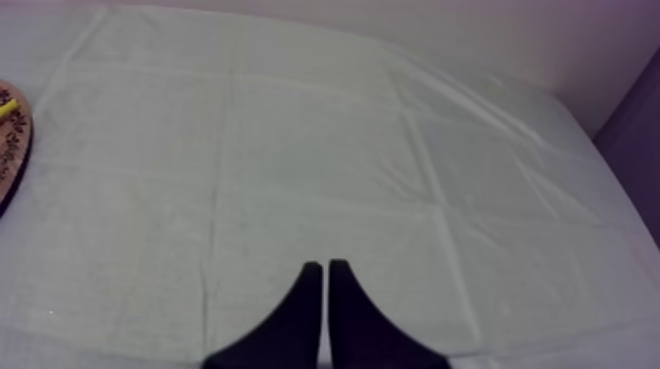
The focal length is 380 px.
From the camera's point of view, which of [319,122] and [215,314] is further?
[319,122]

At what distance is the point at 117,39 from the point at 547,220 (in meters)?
0.626

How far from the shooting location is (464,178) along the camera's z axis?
430mm

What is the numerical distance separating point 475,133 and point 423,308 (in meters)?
0.294

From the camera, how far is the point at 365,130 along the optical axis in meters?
0.440

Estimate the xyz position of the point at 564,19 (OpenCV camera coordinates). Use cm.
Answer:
(43.4, -32.5, 59.9)

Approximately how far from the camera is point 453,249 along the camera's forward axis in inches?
13.70

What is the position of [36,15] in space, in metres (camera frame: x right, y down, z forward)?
(-0.521, -0.293, 0.451)

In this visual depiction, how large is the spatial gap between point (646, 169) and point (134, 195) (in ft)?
3.159

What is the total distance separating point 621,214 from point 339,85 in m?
0.483

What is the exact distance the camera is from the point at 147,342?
0.220 metres

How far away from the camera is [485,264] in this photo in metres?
0.345

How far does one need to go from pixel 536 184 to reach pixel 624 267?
173 mm

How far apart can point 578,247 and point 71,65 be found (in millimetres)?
688

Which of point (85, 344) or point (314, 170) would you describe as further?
point (314, 170)

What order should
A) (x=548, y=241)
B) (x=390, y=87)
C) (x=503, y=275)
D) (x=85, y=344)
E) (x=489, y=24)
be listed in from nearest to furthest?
(x=85, y=344) → (x=503, y=275) → (x=548, y=241) → (x=390, y=87) → (x=489, y=24)

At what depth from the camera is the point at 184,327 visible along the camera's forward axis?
0.236 metres

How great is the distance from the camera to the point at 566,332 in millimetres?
308

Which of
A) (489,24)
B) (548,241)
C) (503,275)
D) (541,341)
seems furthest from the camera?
(489,24)

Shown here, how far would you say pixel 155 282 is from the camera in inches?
9.94

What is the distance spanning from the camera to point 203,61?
455 millimetres

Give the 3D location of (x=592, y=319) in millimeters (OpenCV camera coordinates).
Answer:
(269, 143, 326)

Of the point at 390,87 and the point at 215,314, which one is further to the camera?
the point at 390,87
